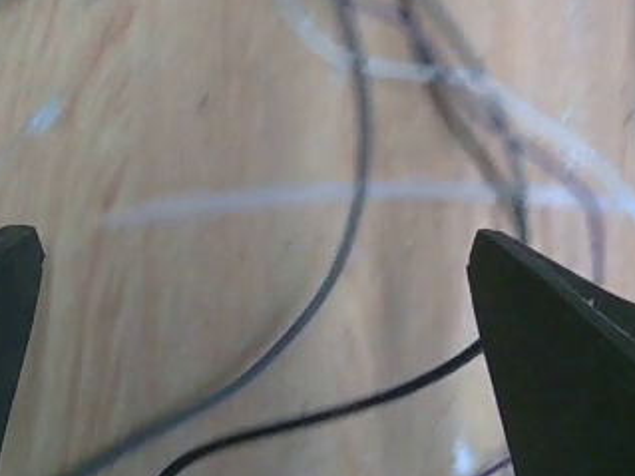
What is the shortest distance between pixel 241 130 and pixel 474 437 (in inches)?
5.09

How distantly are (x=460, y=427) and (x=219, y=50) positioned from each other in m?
0.141

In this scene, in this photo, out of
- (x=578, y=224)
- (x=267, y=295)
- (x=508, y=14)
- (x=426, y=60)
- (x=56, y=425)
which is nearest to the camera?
(x=56, y=425)

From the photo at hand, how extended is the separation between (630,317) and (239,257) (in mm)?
111

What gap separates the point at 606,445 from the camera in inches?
3.89

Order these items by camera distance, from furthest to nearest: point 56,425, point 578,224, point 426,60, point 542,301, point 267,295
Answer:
point 578,224 → point 426,60 → point 267,295 → point 56,425 → point 542,301

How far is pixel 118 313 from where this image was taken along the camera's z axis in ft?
0.590

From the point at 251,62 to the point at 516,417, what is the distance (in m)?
0.108

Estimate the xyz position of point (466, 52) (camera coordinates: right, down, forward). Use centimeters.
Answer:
(4.7, -5.8, 24.3)

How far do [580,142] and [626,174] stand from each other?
3.1 cm

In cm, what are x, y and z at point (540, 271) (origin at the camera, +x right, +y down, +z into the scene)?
(3.4, 0.5, 12.2)

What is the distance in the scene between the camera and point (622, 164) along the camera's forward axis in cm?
29.8

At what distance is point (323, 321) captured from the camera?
8.52 inches

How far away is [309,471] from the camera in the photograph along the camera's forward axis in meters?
0.219

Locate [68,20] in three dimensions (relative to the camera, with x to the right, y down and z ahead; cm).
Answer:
(-5.5, -4.7, 16.5)

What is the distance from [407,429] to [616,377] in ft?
0.490

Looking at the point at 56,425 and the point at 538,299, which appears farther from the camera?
the point at 56,425

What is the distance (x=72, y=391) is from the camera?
0.176 m

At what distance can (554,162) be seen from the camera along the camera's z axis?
27.3cm

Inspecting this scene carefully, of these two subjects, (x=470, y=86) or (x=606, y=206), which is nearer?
(x=470, y=86)

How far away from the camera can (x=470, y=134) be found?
9.73 inches

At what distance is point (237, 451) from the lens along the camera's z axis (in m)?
0.204

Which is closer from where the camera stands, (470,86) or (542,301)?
(542,301)
